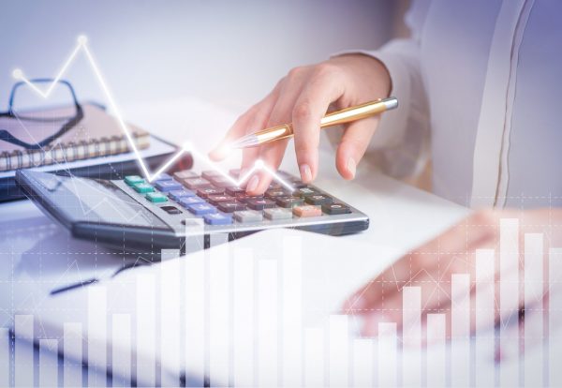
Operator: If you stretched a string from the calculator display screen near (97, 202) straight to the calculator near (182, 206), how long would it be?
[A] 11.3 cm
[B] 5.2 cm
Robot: B
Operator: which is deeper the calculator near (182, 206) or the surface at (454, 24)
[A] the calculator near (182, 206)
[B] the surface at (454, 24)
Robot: B
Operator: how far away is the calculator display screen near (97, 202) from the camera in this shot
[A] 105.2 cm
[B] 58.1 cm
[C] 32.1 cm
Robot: B
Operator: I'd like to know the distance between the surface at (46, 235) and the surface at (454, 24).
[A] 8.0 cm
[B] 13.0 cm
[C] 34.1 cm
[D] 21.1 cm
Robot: C
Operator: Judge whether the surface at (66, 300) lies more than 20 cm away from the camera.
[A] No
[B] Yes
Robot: B
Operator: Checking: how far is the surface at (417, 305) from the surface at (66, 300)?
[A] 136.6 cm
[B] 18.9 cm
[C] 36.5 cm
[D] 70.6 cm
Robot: B
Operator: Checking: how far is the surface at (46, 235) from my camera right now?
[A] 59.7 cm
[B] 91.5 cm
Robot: A
